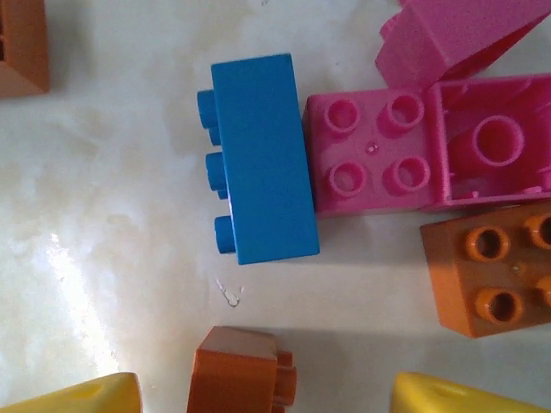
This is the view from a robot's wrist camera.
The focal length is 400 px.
1. Which of the blue brick near (259, 160) or the upturned pink brick near (494, 140) would come nearer the other if slid leftward in the camera's view?
the upturned pink brick
2. If this image were shown on a transparent display and viewed from its front, is the upturned pink brick near (494, 140) to the left or right of the blue brick near (259, 160)?
right
